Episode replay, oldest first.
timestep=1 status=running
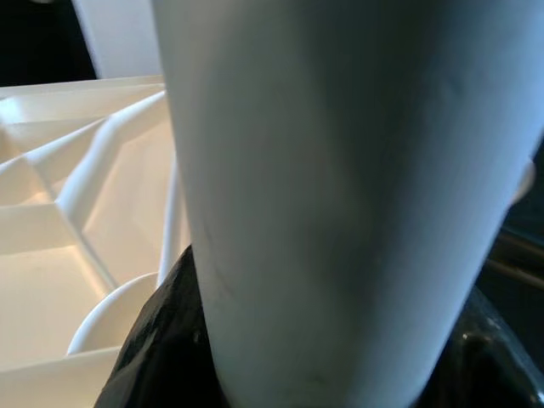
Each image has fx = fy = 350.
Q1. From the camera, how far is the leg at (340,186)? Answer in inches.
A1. 1.8 inches

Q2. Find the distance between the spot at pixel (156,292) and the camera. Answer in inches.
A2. 2.6 inches

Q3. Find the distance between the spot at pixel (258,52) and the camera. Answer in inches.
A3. 1.6 inches

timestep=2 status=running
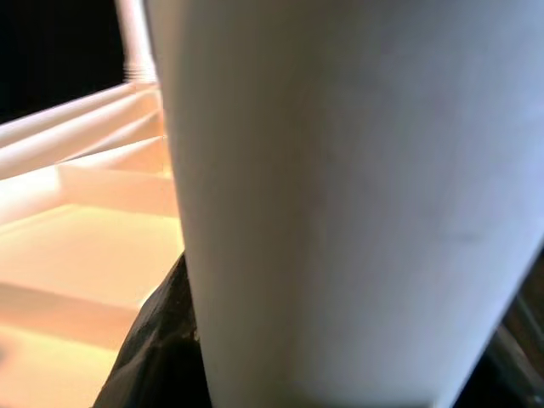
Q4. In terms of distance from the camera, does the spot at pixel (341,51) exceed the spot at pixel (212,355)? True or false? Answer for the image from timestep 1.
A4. false

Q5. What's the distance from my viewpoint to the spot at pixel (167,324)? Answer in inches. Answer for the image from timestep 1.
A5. 2.3 inches

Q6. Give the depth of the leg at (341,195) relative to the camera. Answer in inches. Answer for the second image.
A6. 1.8 inches

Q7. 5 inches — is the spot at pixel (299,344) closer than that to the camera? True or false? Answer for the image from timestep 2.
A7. true

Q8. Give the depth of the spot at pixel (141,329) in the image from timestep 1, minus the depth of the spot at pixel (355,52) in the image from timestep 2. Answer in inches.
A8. 0.8 inches

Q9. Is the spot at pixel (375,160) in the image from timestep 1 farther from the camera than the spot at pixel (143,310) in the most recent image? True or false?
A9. false

